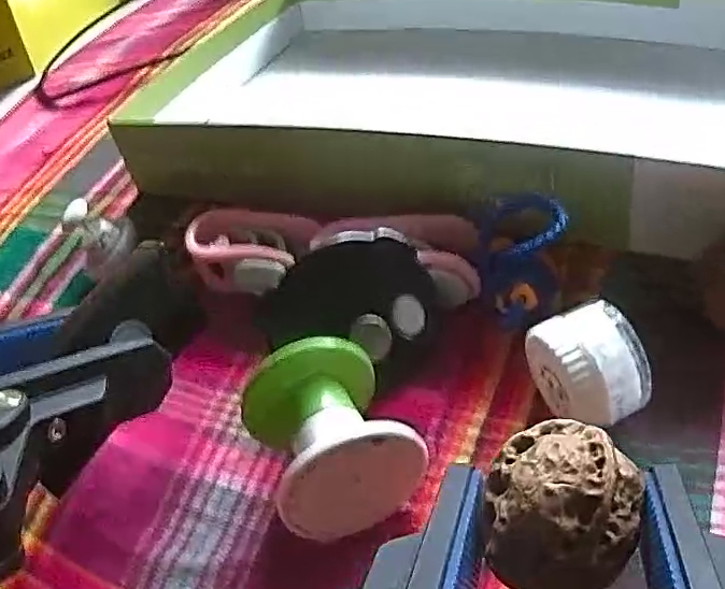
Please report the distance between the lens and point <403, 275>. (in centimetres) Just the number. 16.8
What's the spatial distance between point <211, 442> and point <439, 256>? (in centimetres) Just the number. 7.9
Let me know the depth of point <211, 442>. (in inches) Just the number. 6.8
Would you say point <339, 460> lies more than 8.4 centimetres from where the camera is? yes
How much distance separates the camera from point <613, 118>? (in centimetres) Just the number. 22.9
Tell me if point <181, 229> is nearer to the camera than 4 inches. no
